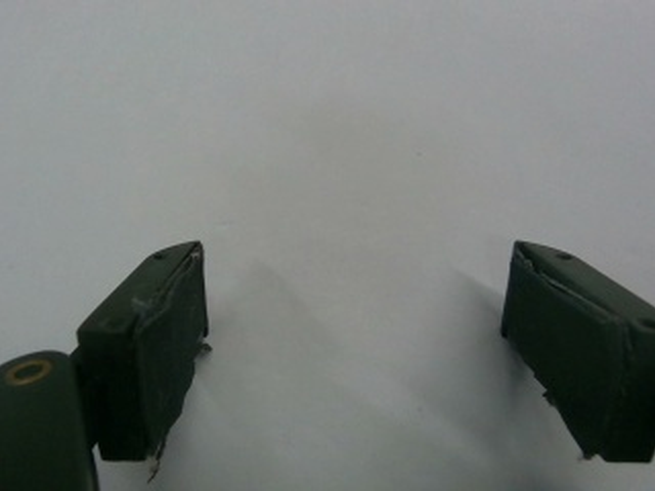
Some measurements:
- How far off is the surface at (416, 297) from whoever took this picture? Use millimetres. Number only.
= 111
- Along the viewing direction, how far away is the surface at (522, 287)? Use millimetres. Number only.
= 85
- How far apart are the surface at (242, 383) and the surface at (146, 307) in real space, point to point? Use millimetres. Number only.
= 41
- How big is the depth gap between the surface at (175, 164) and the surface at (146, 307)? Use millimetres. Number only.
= 64
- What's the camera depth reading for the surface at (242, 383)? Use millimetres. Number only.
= 101
